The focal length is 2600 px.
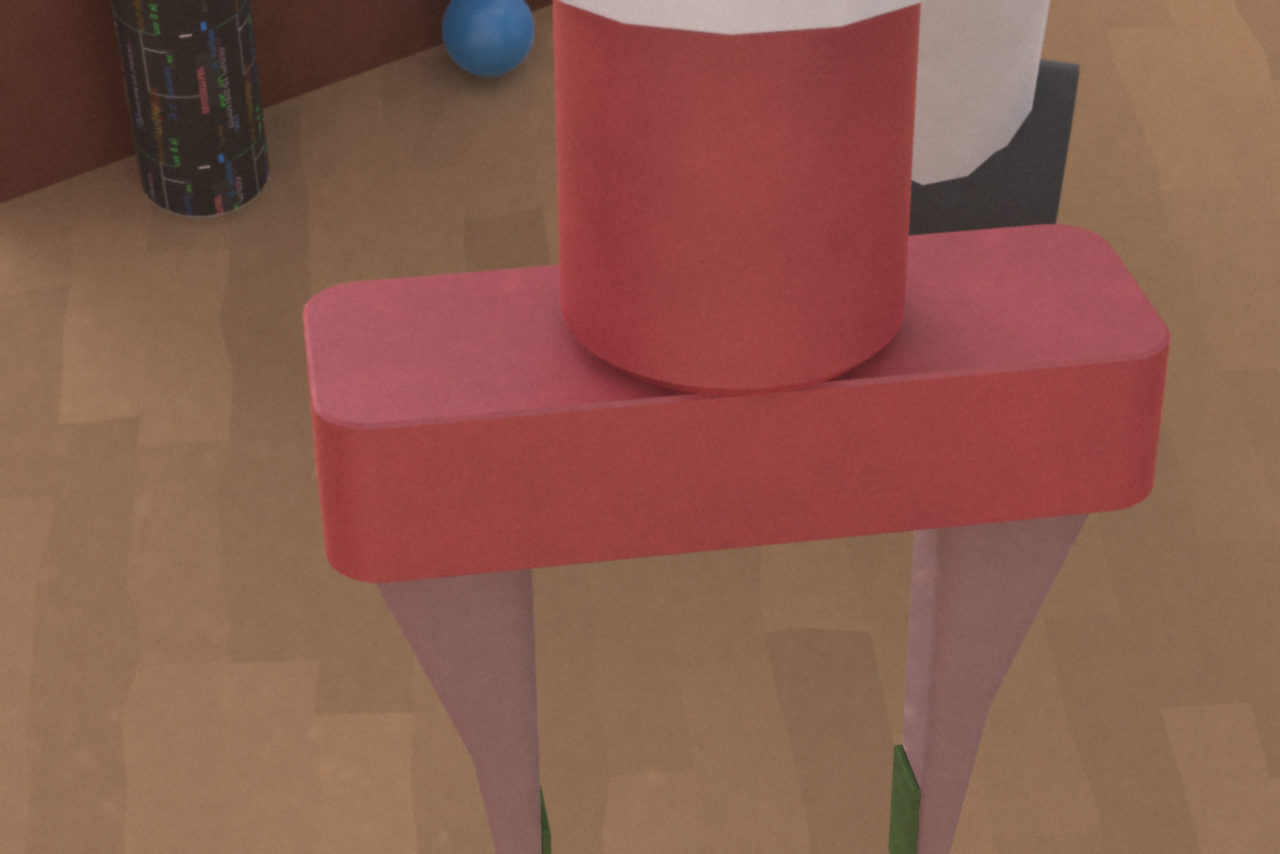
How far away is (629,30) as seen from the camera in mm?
372

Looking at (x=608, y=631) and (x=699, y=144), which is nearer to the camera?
(x=699, y=144)

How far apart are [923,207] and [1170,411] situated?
0.151 metres

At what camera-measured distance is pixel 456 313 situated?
42.4 cm

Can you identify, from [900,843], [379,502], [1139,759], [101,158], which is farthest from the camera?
[101,158]

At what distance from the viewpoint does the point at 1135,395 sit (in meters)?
0.415

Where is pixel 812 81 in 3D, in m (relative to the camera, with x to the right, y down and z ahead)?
(0.025, -0.050, 0.373)

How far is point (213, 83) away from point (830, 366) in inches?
25.80

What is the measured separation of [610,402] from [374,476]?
38mm

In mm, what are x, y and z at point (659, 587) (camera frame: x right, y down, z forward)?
(7, 58, 937)

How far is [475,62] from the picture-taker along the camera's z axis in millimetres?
1109

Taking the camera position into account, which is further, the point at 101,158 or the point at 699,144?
the point at 101,158

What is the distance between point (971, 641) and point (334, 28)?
710 millimetres

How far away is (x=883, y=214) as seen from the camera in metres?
0.394

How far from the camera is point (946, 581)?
446 millimetres

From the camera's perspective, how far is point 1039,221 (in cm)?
91.2

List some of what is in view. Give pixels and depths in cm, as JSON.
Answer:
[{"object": "ball", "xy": [488, 34], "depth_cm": 110.1}]

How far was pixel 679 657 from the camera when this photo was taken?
0.916 metres
